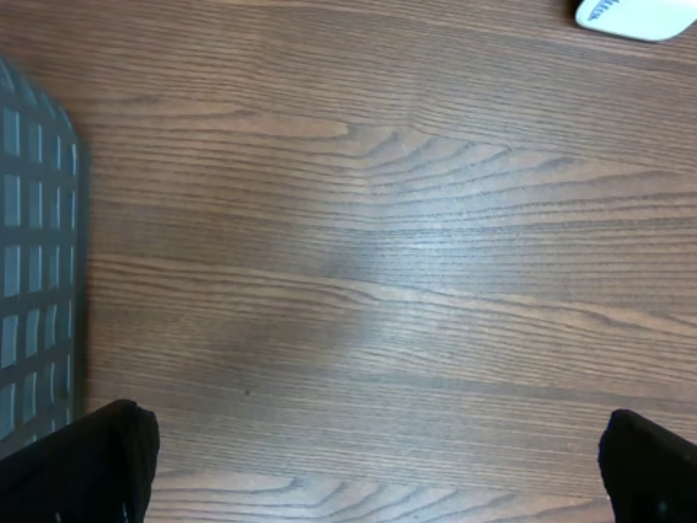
Give the depth of the surface at (29,119) relative to the camera. (in cm)
27 cm

Please give distance of the surface at (68,39) from the surface at (318,430). (in cm)
35 cm

Looking at this photo, what's the depth of the surface at (678,134) in cm?
38 cm

Measure the surface at (202,170) to the surface at (173,177), straight line. (in cm)
2 cm

In this picture, how far from the camera is the surface at (68,39) in cm?
36 cm

What's the range from the camera to the surface at (318,430) in cm?
38 cm

Please tell me the depth of the surface at (202,170) as seen from the camera. (in cm)
37 cm

